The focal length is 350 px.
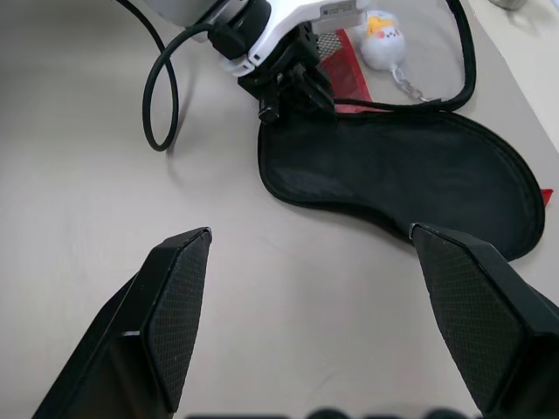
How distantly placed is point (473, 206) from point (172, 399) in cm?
32.2

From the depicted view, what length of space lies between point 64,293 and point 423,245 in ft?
0.663

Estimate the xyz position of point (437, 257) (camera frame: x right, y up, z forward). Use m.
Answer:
(0.043, -0.013, 0.090)

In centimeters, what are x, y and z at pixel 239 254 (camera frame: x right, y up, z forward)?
(-2.5, -3.2, 24.3)

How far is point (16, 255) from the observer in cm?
20.6

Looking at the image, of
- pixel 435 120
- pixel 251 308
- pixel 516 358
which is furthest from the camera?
pixel 435 120

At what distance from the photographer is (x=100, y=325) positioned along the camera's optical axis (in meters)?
0.061

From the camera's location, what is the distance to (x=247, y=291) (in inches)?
9.12

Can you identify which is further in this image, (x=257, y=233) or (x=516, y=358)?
(x=257, y=233)

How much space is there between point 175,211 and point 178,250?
0.174 m

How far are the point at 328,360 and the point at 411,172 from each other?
0.187 m

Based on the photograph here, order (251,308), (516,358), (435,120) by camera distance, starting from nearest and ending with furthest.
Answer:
(516,358), (251,308), (435,120)

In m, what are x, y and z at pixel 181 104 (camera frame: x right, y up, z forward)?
(-0.079, 0.089, 0.290)

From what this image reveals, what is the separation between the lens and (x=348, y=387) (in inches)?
8.56

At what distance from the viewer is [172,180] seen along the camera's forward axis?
0.843 ft

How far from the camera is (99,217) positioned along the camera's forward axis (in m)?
0.230

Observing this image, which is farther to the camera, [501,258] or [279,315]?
[279,315]

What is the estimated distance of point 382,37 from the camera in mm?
377

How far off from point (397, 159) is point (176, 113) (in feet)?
0.660

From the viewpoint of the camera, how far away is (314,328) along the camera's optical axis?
230 millimetres

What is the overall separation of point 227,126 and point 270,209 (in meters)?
0.083

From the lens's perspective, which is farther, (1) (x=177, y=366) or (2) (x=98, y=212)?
(2) (x=98, y=212)

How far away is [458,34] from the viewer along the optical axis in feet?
1.502
